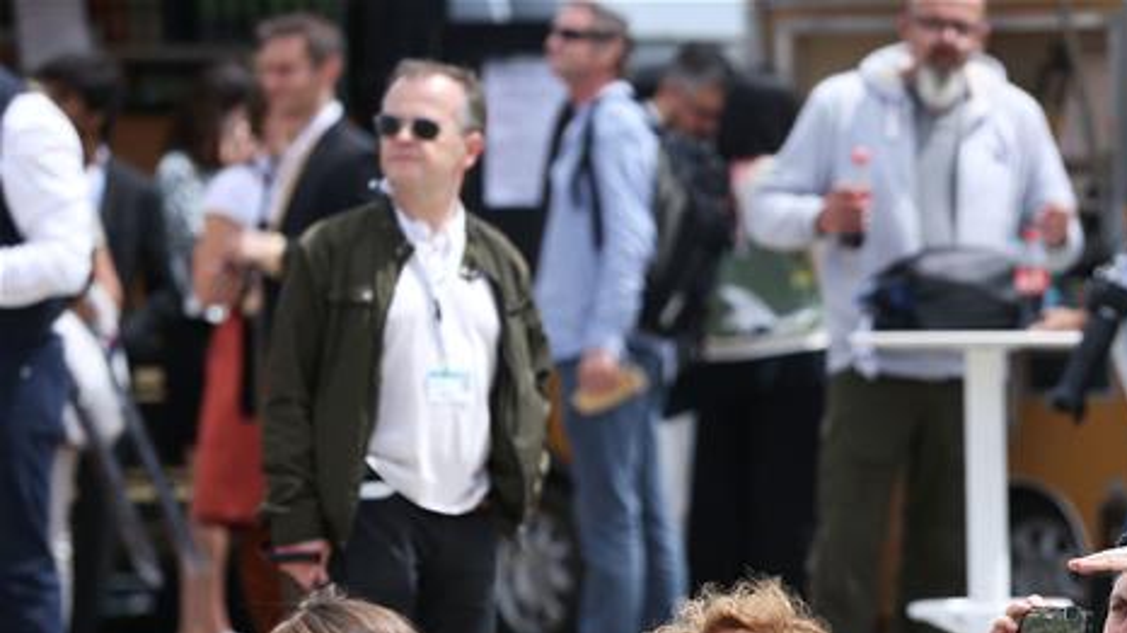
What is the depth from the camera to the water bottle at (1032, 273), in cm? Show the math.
Edges: (1032, 225), (1032, 321)
Physical size across the line of sight ≈ 25.2 cm
Apparent size = 321 - 225 = 96 px
Focal length ≈ 7580 px
Distance from the camera = focal length × physical size / apparent size = 7580 × 25.2 / 96 = 1989.8 cm
